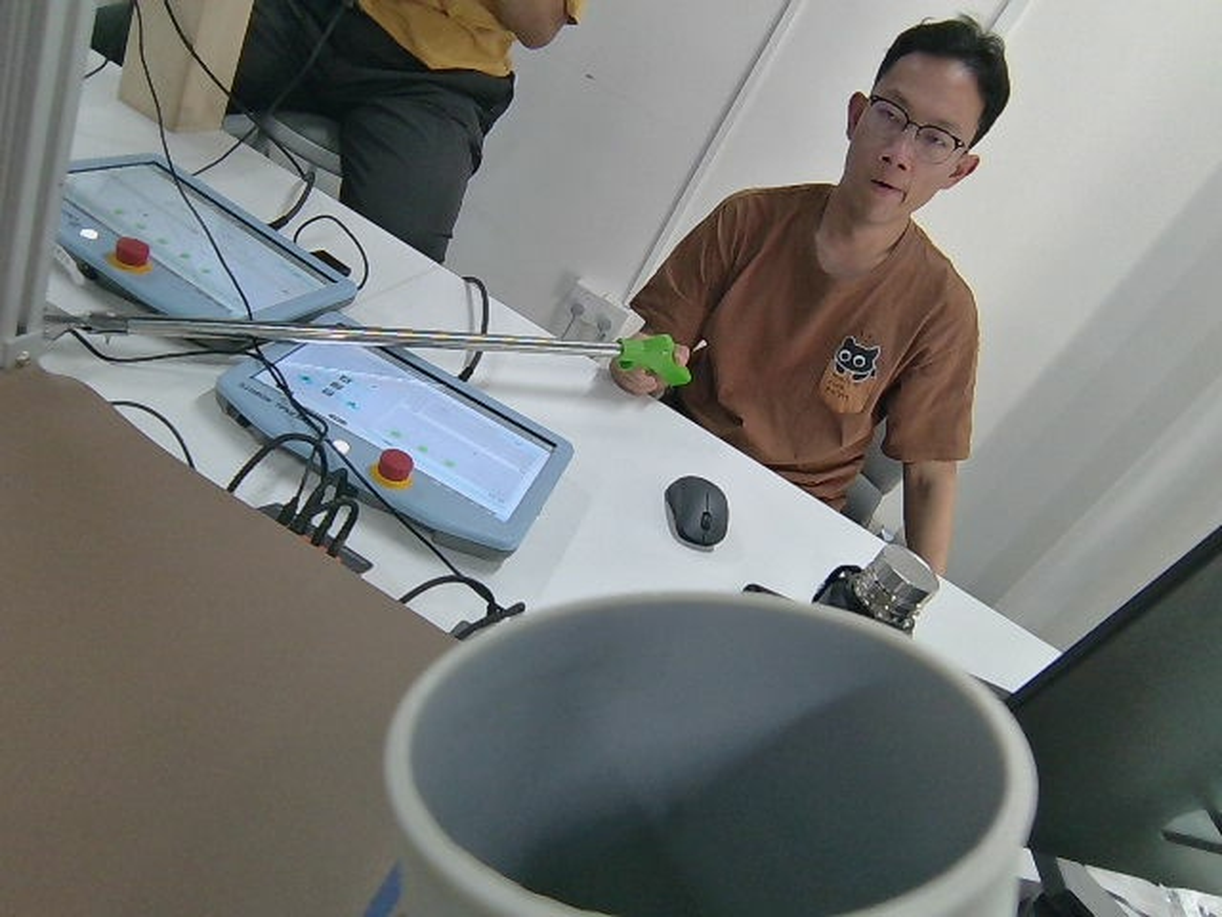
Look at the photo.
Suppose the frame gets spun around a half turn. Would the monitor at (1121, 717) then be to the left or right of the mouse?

Left.

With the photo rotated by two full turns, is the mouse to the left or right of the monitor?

Left.

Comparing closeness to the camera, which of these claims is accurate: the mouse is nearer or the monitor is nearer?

The monitor is nearer.

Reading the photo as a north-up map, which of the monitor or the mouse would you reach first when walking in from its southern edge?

The monitor.

